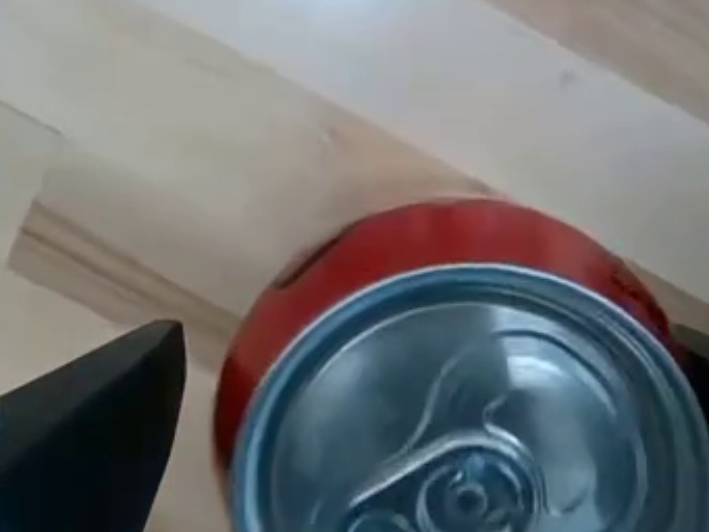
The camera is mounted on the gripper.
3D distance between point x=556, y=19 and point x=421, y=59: 3.8 centimetres
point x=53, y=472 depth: 6.8 centimetres
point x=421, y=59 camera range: 18.5 centimetres
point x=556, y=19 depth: 18.2 centimetres
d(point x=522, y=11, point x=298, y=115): 6.8 centimetres
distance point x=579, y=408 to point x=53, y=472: 6.2 centimetres
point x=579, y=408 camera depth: 8.7 centimetres
